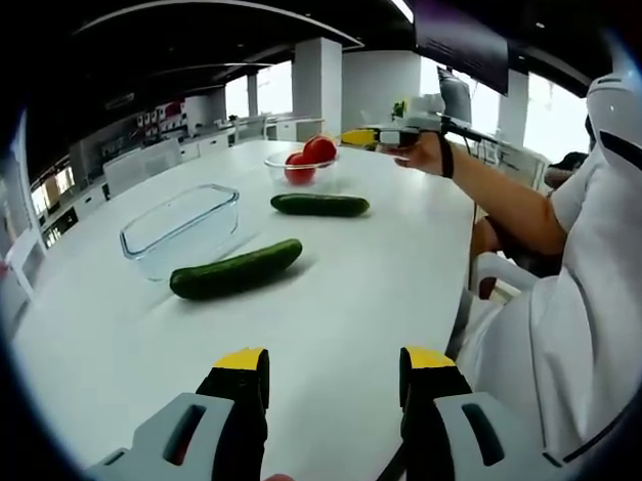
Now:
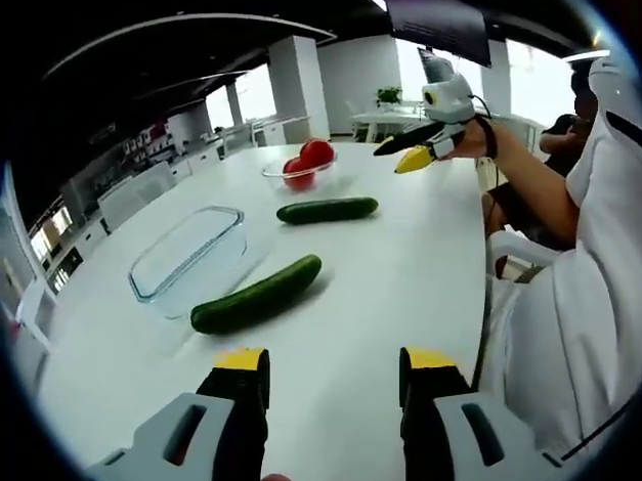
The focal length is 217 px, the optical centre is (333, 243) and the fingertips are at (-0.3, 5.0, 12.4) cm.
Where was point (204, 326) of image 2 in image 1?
[181, 289]
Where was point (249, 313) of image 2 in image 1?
[227, 284]
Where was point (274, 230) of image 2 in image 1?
[267, 216]
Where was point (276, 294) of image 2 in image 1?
[255, 269]
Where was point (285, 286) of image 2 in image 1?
[264, 263]
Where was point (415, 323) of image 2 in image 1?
[392, 322]
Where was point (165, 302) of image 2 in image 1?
[150, 263]
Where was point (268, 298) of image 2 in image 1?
[247, 271]
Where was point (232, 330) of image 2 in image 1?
[210, 297]
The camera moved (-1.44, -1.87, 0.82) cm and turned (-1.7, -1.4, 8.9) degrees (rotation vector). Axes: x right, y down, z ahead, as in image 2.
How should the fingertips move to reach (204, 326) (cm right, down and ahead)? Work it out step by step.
Match in image 1: (181, 289)
Lens distortion: too large to triangulate
Depth ≈ 17.9 cm
Right of the camera ≈ -13.0 cm
Down from the camera ≈ 8.5 cm
From the fingertips = (right, down, depth) - fingertips = (-13.0, 8.5, 17.9) - (-0.3, 5.0, 12.4) = (-12.7, 3.5, 5.5) cm
Between the fingers? no
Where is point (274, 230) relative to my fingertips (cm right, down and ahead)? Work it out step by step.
Match in image 1: (267, 216)
Lens distortion: too large to triangulate
Depth ≈ 34.6 cm
Right of the camera ≈ -9.6 cm
Down from the camera ≈ -2.0 cm
From the fingertips = (right, down, depth) - fingertips = (-9.6, -2.0, 34.6) - (-0.3, 5.0, 12.4) = (-9.3, -7.0, 22.2) cm
Between the fingers? no
